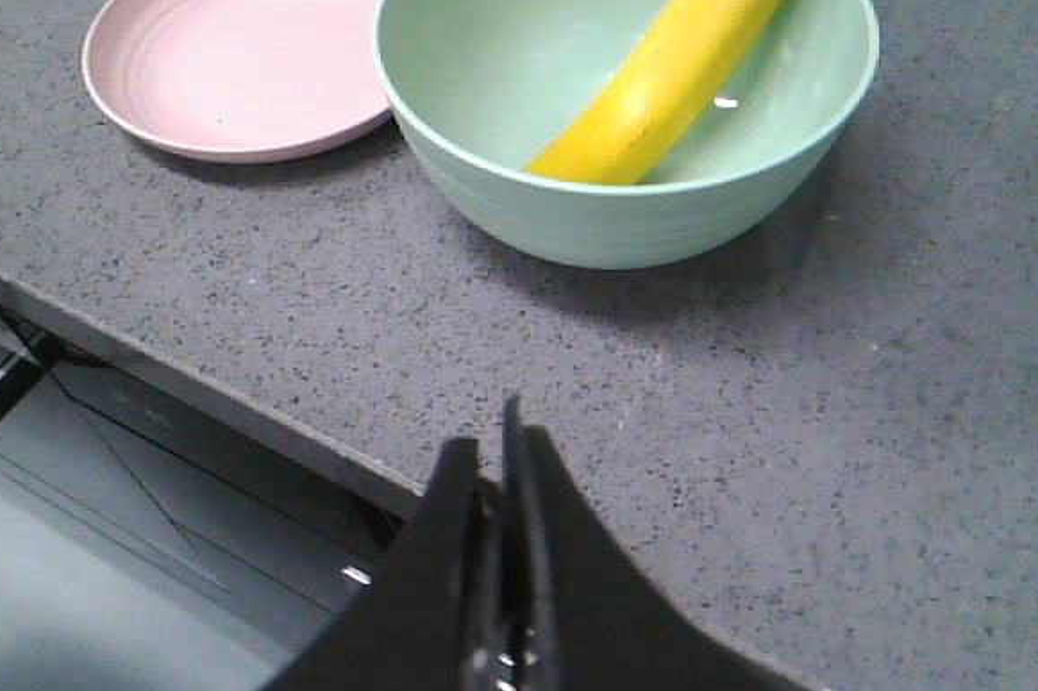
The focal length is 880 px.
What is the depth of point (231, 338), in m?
0.376
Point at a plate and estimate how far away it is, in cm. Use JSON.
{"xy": [231, 54], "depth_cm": 49.5}
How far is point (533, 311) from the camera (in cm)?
37.7
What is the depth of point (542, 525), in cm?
8.8
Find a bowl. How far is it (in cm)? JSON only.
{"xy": [513, 13], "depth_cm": 42.7}
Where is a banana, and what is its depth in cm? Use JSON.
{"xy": [724, 0], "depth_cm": 36.3}
